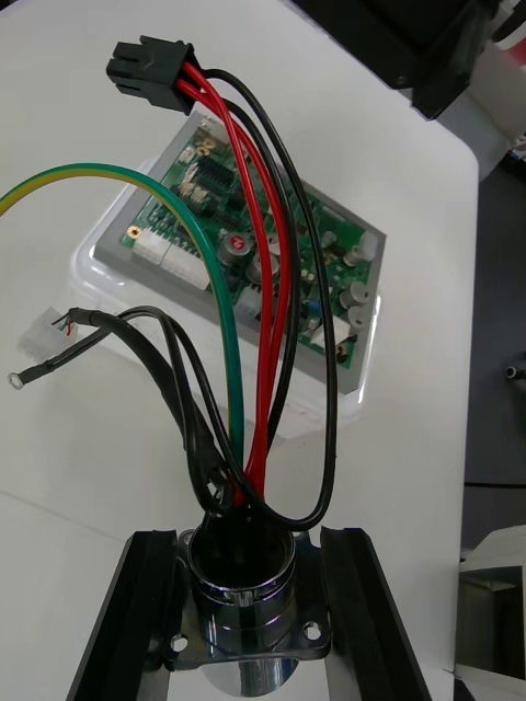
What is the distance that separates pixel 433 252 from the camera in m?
0.643

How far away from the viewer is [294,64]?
681 mm

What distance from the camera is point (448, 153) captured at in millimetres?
789

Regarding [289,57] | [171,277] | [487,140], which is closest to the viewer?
[171,277]

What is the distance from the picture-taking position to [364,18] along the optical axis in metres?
0.201

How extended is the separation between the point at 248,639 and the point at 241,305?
0.676 feet

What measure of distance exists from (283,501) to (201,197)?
0.269 m

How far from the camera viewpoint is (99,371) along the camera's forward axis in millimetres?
366

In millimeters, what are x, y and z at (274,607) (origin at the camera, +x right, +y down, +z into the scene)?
(3, 52, 85)

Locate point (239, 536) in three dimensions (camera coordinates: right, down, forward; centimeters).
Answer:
(-0.4, 4.0, 9.2)

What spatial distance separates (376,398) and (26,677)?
0.386 meters

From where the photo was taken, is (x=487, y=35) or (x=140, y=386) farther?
(x=140, y=386)

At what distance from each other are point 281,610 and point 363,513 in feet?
1.203

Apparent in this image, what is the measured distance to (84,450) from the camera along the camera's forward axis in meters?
0.337

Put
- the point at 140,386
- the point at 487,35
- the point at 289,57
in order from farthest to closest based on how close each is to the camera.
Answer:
the point at 289,57
the point at 140,386
the point at 487,35

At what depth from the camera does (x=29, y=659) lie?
0.275 metres

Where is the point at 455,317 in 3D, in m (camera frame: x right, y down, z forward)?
(0.278, -0.045, 0.607)

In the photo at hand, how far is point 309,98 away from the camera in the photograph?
2.163 feet

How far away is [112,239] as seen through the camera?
25.2cm

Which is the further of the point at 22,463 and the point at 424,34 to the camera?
the point at 22,463

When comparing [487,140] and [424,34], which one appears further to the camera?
[487,140]

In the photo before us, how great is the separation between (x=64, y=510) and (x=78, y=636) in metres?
0.084

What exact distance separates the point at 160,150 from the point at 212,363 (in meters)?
0.305
